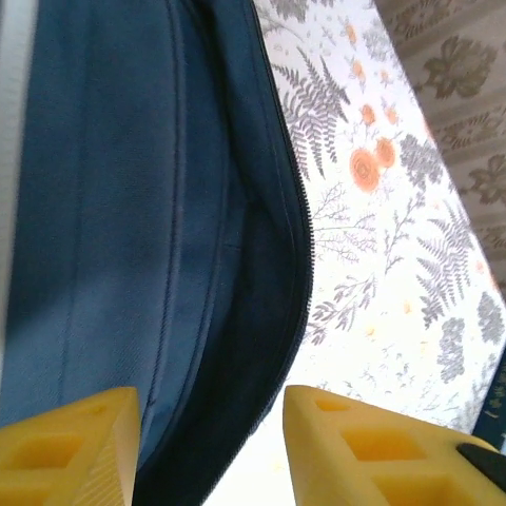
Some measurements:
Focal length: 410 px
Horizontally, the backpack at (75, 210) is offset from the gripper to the left.
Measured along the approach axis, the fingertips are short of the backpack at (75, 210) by 6.1 cm.
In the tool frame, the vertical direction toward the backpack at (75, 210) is up.
